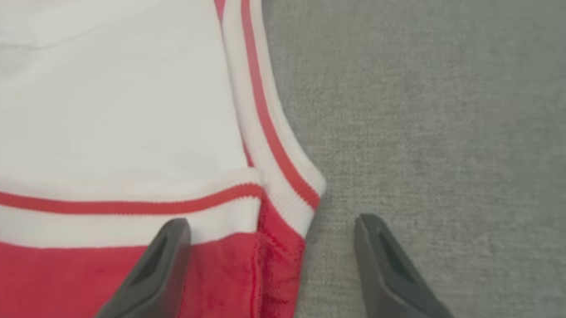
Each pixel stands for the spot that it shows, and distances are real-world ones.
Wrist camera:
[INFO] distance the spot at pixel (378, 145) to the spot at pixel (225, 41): 3 in
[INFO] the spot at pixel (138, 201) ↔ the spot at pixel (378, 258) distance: 3 in
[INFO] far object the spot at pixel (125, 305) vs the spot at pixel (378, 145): the spot at pixel (378, 145)
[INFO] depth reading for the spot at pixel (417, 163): 4 in
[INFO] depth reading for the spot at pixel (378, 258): 3 in
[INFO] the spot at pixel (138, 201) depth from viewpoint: 5 in
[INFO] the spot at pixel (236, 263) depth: 4 in
